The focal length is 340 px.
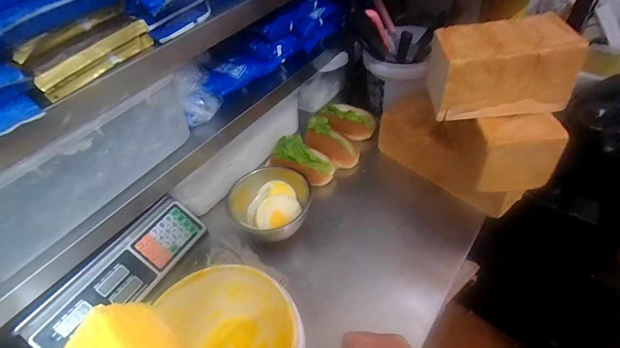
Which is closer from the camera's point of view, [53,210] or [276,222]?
[53,210]

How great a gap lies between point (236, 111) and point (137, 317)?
2.048 ft

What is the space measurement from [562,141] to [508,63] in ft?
0.517

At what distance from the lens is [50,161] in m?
0.460

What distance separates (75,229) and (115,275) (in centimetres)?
13.3

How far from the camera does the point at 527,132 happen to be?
0.551 meters

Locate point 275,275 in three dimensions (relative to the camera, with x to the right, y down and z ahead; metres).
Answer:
(-0.067, 0.194, 0.650)

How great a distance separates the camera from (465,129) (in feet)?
2.032

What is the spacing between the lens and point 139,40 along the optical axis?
1.697 feet

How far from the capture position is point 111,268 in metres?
0.634

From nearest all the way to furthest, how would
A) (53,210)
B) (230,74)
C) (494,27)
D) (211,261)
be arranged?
(53,210) < (494,27) < (211,261) < (230,74)

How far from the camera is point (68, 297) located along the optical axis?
23.25 inches

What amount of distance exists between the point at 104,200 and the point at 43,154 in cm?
13.2

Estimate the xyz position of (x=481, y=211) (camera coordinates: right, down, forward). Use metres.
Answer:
(0.362, 0.079, 0.714)

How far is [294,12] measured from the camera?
0.790 m

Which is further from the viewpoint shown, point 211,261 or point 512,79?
point 211,261

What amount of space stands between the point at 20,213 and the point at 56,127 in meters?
0.131

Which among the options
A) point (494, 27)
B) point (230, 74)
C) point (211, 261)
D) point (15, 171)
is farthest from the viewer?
point (230, 74)

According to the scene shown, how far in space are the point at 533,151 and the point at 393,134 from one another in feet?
0.972

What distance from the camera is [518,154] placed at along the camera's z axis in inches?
22.09

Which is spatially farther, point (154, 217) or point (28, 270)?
point (154, 217)

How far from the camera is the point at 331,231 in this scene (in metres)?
0.807

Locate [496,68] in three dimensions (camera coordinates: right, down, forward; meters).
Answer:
(0.274, -0.155, 0.500)
